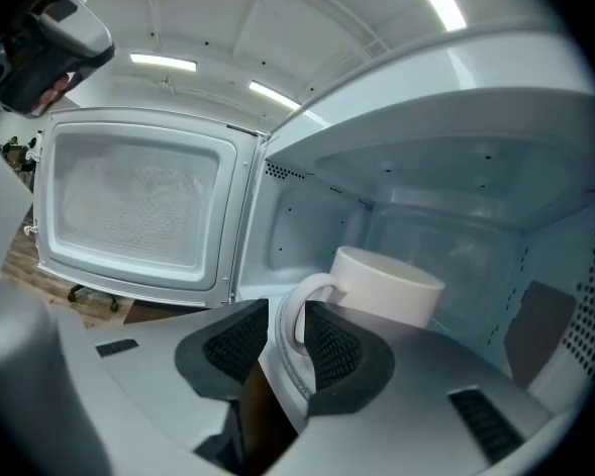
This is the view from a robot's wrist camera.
The spot at 156,160 appears at a camera distance of 5 in.
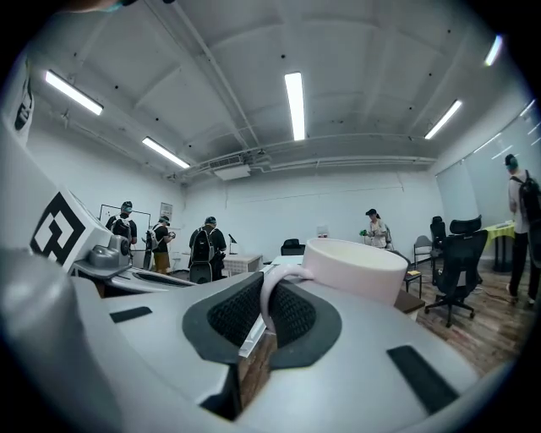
The spot at 266,162 appears at a camera distance of 113 in.
